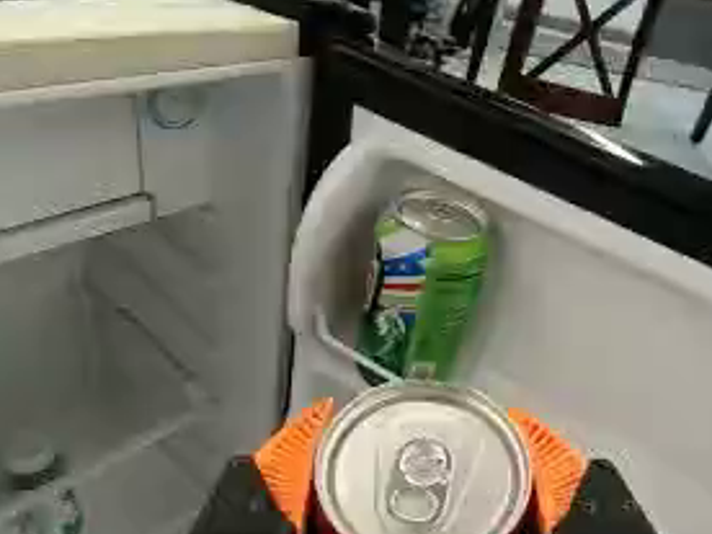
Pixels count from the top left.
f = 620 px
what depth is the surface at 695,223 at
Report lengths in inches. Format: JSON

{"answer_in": 11.1}

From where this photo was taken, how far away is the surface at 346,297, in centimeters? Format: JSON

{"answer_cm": 38.7}

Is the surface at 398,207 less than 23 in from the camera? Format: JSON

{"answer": true}

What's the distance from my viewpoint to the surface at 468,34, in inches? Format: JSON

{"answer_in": 104.5}

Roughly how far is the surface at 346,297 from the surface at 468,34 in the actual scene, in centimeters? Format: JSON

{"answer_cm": 251.7}

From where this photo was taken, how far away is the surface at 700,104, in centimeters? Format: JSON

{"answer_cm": 331.2}

